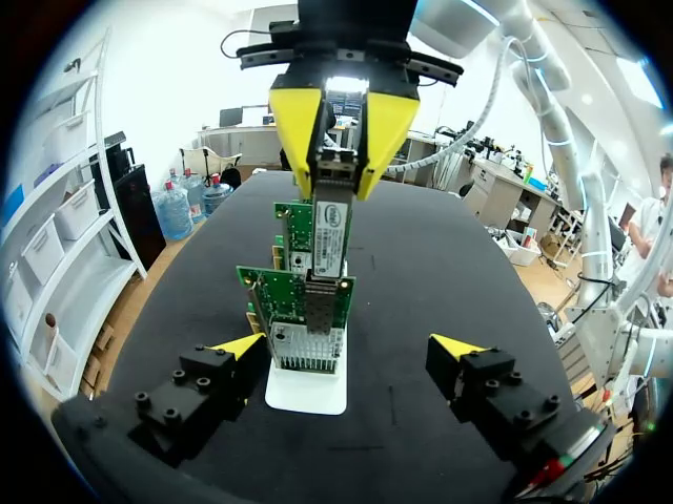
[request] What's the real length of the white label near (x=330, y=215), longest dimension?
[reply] 3.2 cm
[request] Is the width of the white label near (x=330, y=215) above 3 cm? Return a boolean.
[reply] False
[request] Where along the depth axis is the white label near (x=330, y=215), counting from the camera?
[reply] 9.2 cm
